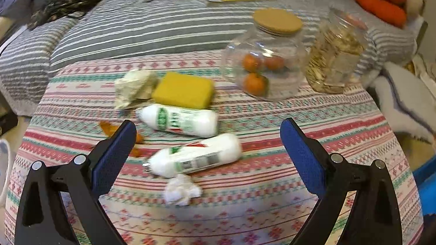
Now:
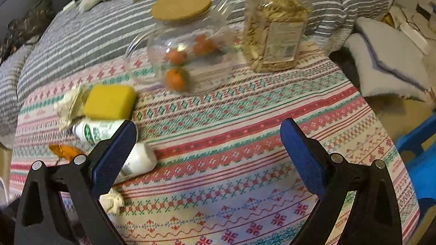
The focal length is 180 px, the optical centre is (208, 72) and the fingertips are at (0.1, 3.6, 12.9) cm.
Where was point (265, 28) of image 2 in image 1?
[334, 55]
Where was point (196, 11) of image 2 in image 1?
[292, 29]
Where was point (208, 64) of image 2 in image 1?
[277, 76]
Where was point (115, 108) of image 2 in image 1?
[199, 98]
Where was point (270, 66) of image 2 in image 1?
[328, 87]
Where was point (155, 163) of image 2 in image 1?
[241, 154]
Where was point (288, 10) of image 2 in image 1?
[351, 43]
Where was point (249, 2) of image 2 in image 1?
[324, 31]
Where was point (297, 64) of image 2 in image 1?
[344, 91]
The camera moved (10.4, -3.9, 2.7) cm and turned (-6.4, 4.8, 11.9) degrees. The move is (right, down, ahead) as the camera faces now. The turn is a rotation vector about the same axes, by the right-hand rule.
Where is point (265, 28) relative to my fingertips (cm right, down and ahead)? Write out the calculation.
In image 1: (334, 55)
Lens distortion: too large to triangulate
Depth by eye ~ 23.8 cm
Right of the camera ~ 8.0 cm
Down from the camera ~ -6.1 cm
Offset = (right, down, depth) - fingertips = (8.0, -6.1, 23.8) - (0.1, 3.6, 12.9) = (7.9, -9.7, 10.9) cm
Between the fingers? no
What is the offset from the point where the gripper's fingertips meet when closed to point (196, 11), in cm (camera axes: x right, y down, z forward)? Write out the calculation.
In image 1: (292, 29)
Lens distortion: too large to triangulate
Depth by eye ~ 20.8 cm
Right of the camera ~ -1.4 cm
Down from the camera ~ -7.3 cm
Offset = (right, down, depth) - fingertips = (-1.4, -7.3, 20.8) - (0.1, 3.6, 12.9) = (-1.5, -10.9, 7.9) cm
Between the fingers? no
